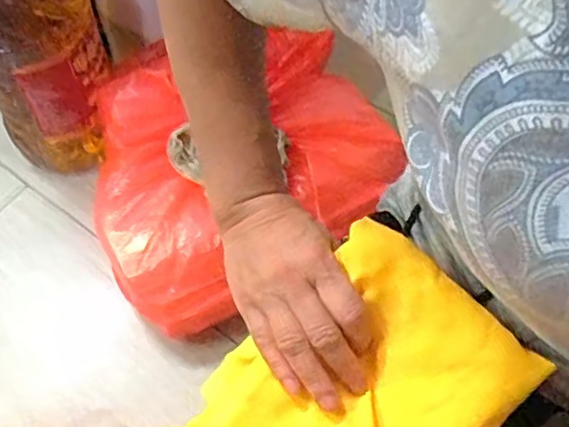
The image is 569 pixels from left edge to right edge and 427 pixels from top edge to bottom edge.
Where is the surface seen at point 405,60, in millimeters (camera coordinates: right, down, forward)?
(44, -56, 242)

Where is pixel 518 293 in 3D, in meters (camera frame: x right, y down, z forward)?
(0.091, 0.033, 0.253)

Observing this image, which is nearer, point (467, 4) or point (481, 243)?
point (467, 4)

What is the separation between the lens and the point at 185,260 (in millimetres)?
675

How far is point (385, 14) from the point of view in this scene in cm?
24.5

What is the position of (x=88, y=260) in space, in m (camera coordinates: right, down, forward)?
(-0.277, 0.068, 0.840)

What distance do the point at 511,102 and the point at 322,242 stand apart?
19.0 cm

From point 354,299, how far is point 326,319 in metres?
0.021

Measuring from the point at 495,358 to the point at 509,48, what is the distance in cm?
19.7

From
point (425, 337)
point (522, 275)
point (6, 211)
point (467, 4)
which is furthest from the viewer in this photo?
point (6, 211)

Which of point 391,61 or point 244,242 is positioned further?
point 244,242

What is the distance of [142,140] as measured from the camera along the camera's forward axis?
29.75 inches

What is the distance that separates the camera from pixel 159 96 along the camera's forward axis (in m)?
0.760

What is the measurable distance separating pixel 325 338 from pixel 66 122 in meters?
0.574

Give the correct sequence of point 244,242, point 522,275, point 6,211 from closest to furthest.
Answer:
point 522,275 < point 244,242 < point 6,211

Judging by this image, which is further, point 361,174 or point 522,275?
point 361,174

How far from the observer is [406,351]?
1.235 ft

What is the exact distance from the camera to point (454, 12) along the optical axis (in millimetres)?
216

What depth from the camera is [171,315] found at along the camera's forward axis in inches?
27.16

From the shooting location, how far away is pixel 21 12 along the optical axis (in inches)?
26.98

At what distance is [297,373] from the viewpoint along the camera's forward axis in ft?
1.207

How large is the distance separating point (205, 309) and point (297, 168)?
190mm

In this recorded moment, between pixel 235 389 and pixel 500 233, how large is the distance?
0.219m
